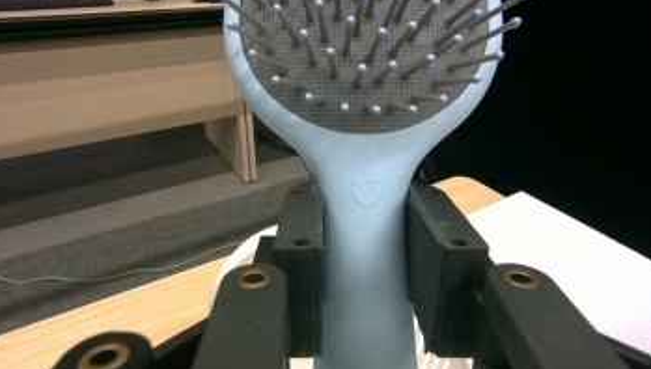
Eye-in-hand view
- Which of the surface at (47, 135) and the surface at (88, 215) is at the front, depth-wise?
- The surface at (47, 135)
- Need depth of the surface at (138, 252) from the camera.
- 1.44 meters
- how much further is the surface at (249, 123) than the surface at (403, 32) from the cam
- 1.67 meters
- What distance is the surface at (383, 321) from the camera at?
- 0.09 meters
